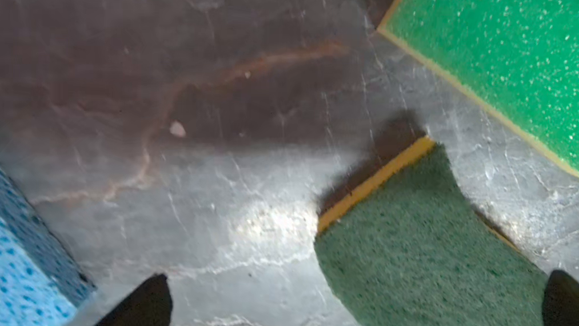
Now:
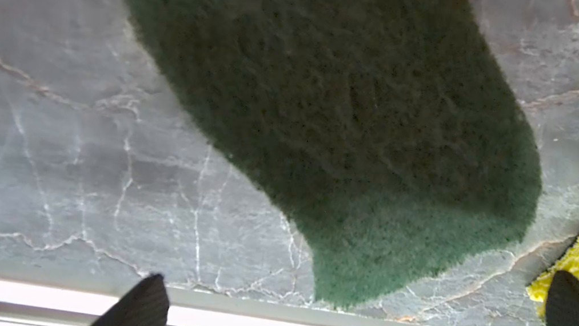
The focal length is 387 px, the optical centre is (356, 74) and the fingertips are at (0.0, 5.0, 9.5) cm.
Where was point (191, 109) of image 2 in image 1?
[362, 322]
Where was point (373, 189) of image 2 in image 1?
out of view
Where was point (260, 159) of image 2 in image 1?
out of view
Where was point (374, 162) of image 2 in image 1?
[463, 323]
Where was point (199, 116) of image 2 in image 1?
[366, 325]
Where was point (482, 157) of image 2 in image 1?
[524, 300]
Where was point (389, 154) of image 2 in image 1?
[470, 315]
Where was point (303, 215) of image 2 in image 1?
out of view
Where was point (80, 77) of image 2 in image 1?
[288, 319]
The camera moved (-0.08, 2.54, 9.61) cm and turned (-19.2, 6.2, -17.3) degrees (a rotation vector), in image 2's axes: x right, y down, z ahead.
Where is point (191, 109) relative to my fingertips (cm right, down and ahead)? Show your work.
In image 1: (362, 322)
Lens distortion: small, but non-square pixels can throw off triangulation
Estimated depth ≈ 8.2 cm
Right of the camera = (x - centre x) × depth / focal length = (191 - 356) × 8.2 / 387 = -3.5 cm
Down from the camera = (y - centre y) × depth / focal length = (109 - 74) × 8.2 / 387 = 0.7 cm
Offset = (right, down, depth) - fingertips = (-3.5, 0.7, 8.2) - (0.0, 5.0, 9.5) = (-3.5, -4.3, -1.3) cm
Would the fingertips close on that exact spot? no
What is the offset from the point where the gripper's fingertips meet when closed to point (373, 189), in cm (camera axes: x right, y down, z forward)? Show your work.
In image 1: out of view, so can't triangulate
Estimated depth ≈ 9.8 cm
Right of the camera ≈ 0.4 cm
Down from the camera ≈ 2.7 cm
Offset = (right, down, depth) - fingertips = (0.4, 2.7, 9.8) - (0.0, 5.0, 9.5) = (0.4, -2.3, 0.3) cm
Would the fingertips close on that exact spot? no
